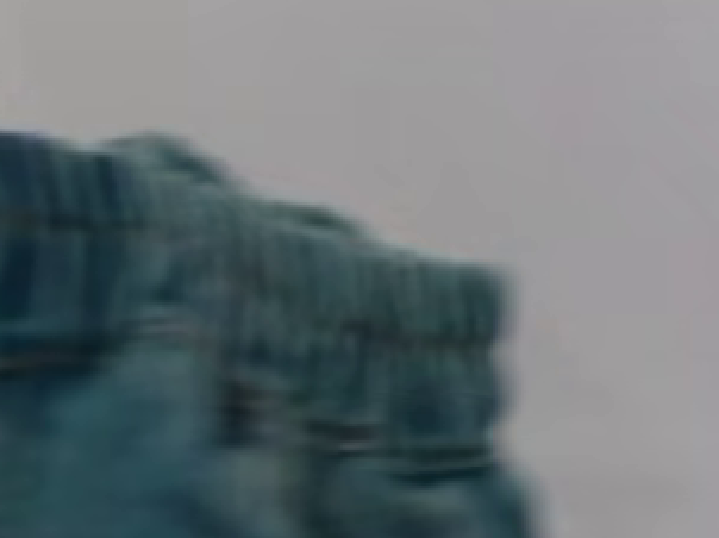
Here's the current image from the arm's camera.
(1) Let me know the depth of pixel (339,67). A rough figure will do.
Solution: 50 cm
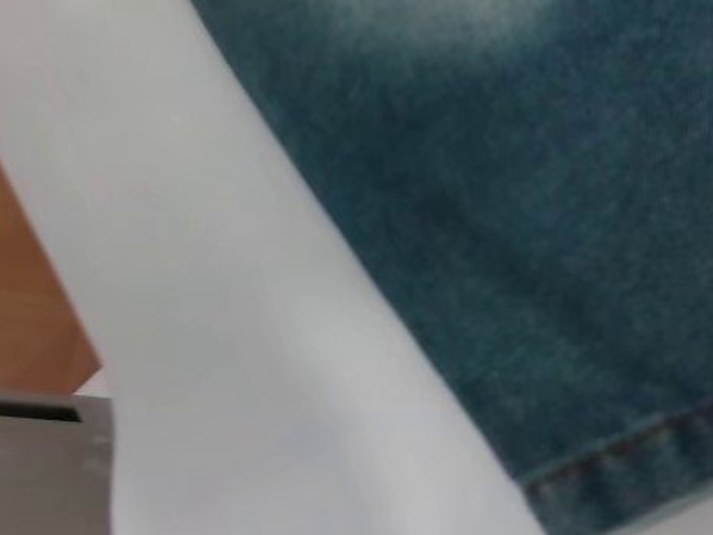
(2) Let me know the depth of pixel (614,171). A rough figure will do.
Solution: 23 cm
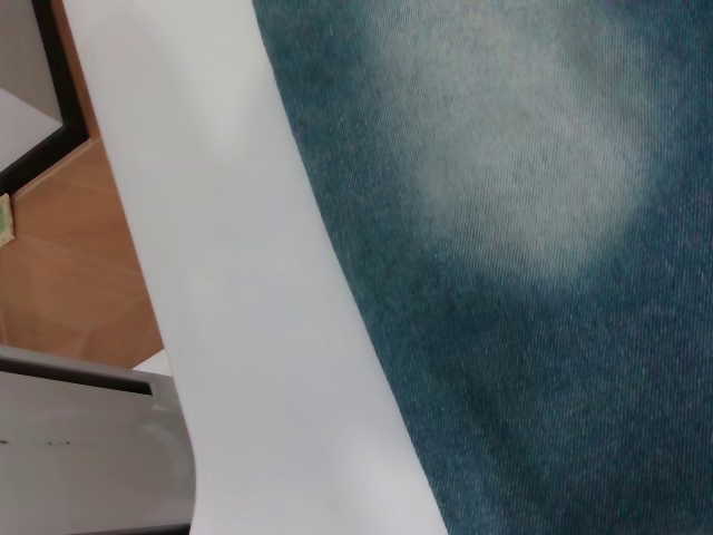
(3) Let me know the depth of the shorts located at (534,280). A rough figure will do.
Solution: 23 cm
